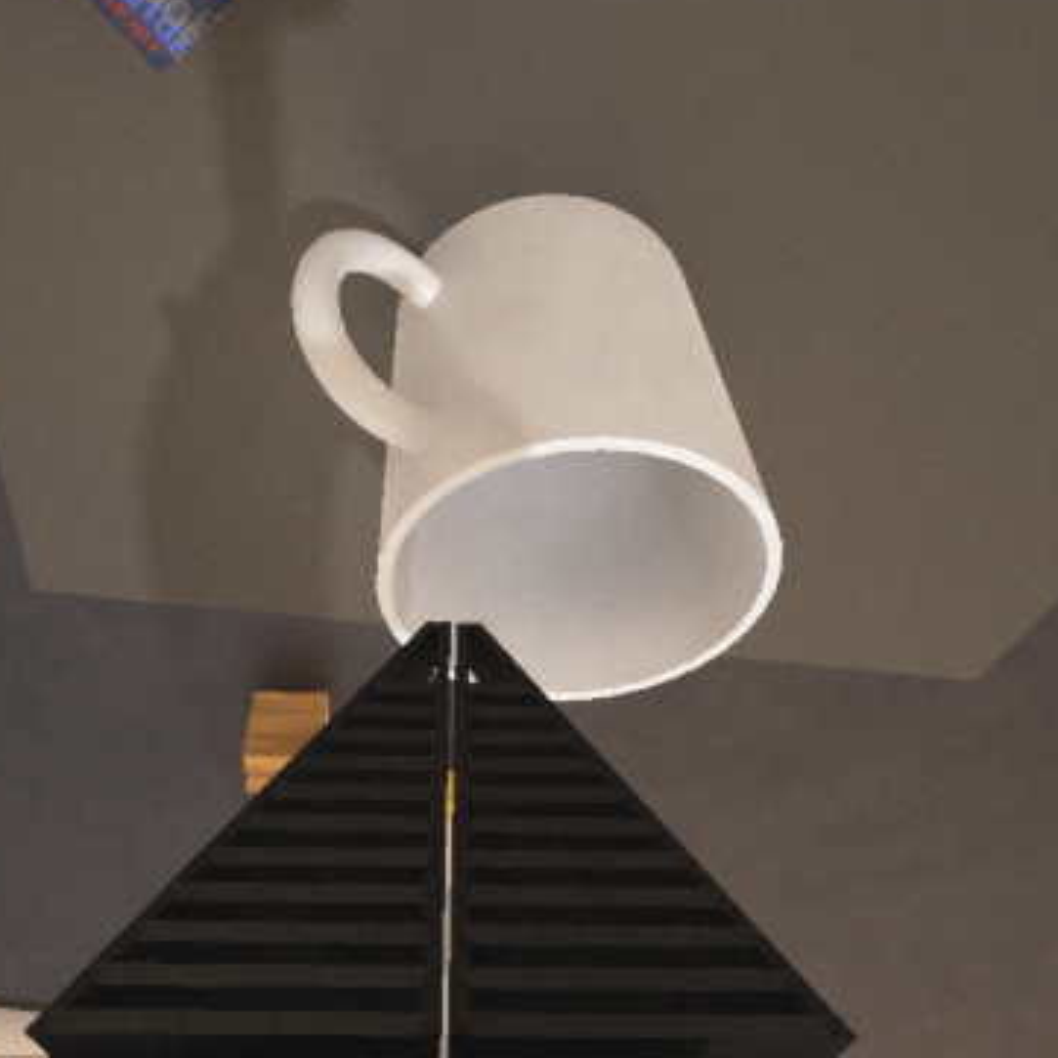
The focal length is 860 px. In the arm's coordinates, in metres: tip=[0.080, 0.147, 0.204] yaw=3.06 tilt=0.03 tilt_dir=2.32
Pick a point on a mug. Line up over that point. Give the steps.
Mug: at (534, 376)
Where the gripper would land: (451, 149)
Gap right in the picture ≈ 0.017 m
Gap up in the picture ≈ -0.014 m
Picture right, in the arm's axes = (cos(yaw), sin(yaw)) = (cos(3.06), sin(3.06)) = (-0.997, 0.082)
Picture up, in the arm's axes = (-sin(yaw), cos(yaw)) = (-0.082, -0.997)
Move = gap right × picture right + gap up × picture up = 0.017 × (-0.997, 0.082) + (-0.014) × (-0.082, -0.997) = (-0.016, 0.015) m
Goal = tip + move = (0.080, 0.147) + (-0.016, 0.015) = (0.064, 0.162) m
Length of the move = √((-0.016)² + 0.015²) = 0.022 m
Already lined up (within 0.02 m)? 0.022 ≥ 0.02, so no
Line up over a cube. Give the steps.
Cube: at (279, 731)
Where the gripper would land: (451, 149)
Gap right in the picture ≈ -0.075 m
Gap up in the picture ≈ -0.256 m
Picture right, in the arm's axes = (cos(yaw), sin(yaw)) = (cos(3.06), sin(3.06)) = (-0.997, 0.082)
Picture up, in the arm's axes = (-sin(yaw), cos(yaw)) = (-0.082, -0.997)
Move = gap right × picture right + gap up × picture up = -0.075 × (-0.997, 0.082) + (-0.256) × (-0.082, -0.997) = (0.096, 0.249) m
Goal = tip + move = (0.080, 0.147) + (0.096, 0.249) = (0.176, 0.396) m
Length of the move = √(0.096² + 0.249²) = 0.267 m
Already lined up (within 0.02 m)? 0.267 ≥ 0.02, so no
